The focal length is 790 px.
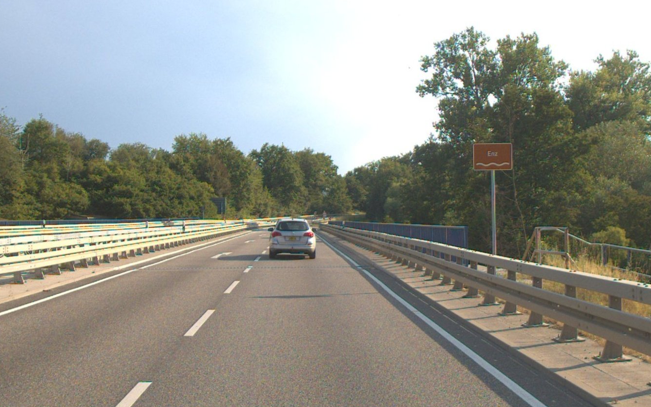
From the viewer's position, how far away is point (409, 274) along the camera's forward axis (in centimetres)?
2023

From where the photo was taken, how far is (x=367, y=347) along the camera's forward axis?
9353mm

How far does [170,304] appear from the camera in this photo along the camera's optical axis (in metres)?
13.8

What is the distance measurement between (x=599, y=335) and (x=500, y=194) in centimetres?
5139

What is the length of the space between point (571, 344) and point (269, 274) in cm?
1247

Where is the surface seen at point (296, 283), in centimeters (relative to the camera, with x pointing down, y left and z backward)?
(179, 68, -1840)

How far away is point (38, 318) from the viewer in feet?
38.2

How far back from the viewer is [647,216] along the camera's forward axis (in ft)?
194

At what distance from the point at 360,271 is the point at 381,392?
51.4ft

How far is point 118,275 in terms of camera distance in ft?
66.9

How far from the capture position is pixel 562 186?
206 feet

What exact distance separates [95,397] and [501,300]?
343 inches

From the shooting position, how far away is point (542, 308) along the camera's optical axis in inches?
388

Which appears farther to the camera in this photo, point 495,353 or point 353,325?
point 353,325

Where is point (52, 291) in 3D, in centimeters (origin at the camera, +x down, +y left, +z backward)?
(169, 548, -1578)

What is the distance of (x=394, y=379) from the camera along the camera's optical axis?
7.43 m

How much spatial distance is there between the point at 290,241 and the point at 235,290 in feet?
40.6

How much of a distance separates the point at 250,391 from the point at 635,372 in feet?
12.0

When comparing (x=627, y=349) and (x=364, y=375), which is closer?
(x=364, y=375)

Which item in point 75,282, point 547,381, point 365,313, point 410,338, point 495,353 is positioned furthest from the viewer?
point 75,282

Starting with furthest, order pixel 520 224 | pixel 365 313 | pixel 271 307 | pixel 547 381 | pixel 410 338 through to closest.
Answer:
pixel 520 224
pixel 271 307
pixel 365 313
pixel 410 338
pixel 547 381

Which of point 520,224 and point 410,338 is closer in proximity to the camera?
point 410,338

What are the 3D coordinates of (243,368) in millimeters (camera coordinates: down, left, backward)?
(1593, 829, -7986)
